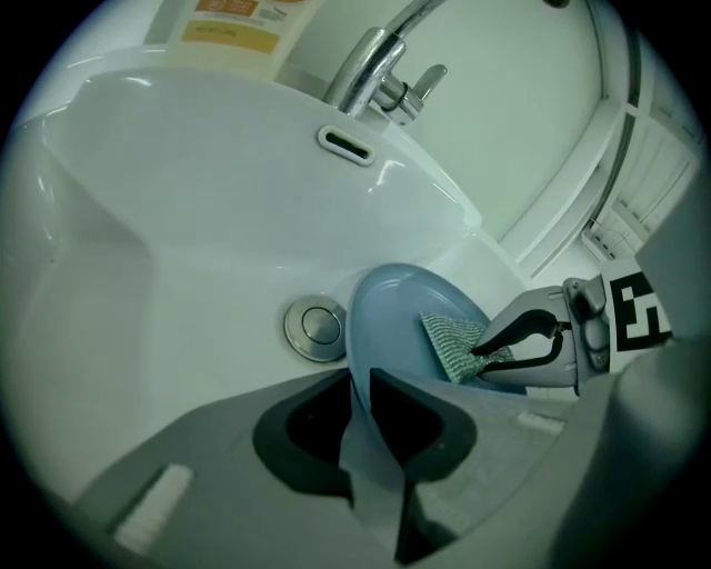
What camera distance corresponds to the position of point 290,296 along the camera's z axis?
0.448 feet

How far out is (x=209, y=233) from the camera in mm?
103

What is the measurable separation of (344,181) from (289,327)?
13.1 cm

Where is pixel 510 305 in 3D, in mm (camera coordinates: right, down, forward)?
(160, 21, 138)

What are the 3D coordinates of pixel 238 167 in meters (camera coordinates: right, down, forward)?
(-0.084, -0.083, 0.089)

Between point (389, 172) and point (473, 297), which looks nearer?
point (389, 172)

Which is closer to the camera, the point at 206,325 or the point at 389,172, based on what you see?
the point at 206,325

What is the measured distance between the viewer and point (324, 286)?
162mm

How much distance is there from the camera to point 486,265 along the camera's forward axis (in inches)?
10.21

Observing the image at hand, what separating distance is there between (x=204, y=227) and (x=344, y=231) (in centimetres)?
12.3

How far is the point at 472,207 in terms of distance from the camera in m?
0.371

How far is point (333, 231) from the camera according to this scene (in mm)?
158

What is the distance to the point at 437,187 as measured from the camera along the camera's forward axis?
18.3 centimetres

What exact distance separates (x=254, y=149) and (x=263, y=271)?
0.313 feet

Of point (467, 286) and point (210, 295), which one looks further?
point (467, 286)

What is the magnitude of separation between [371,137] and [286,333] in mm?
178

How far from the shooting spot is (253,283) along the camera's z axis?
122 millimetres

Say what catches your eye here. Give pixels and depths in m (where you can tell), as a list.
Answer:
- green ribbed scrubber (453, 343): 0.154 m
- drain plug (317, 325): 0.134 m
- blue plate (396, 327)
